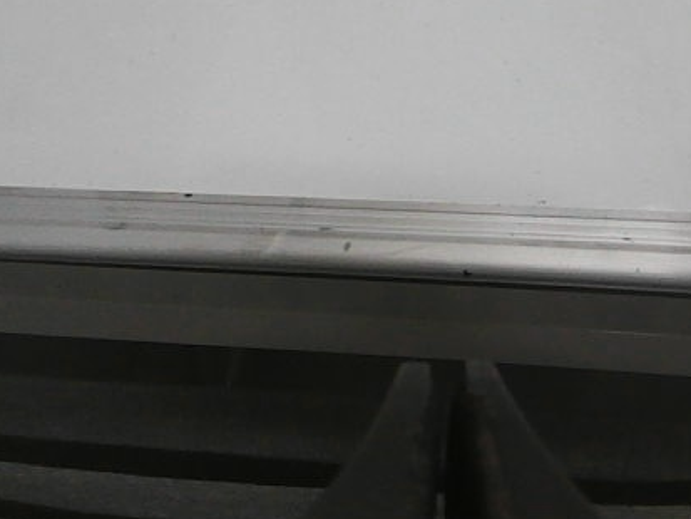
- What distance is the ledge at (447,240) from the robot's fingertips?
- Something like 11.1 cm.
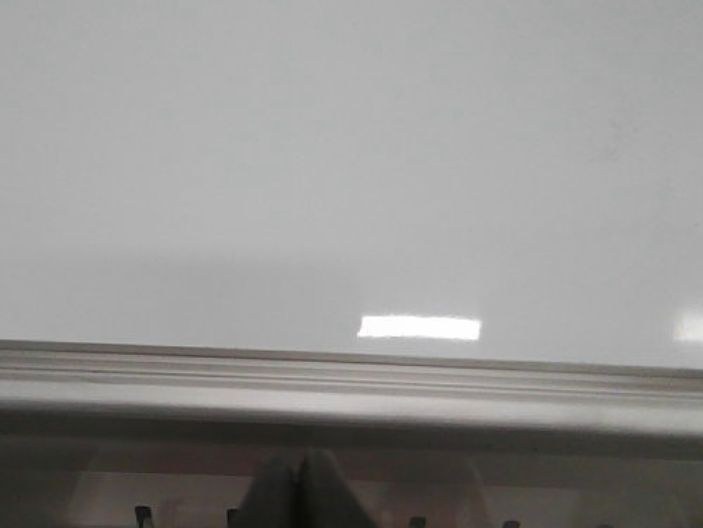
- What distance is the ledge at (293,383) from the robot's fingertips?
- Something like 8.4 cm.
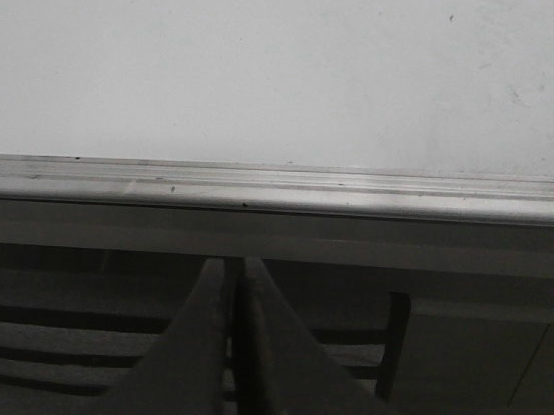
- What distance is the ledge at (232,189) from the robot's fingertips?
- Something like 11.0 cm.
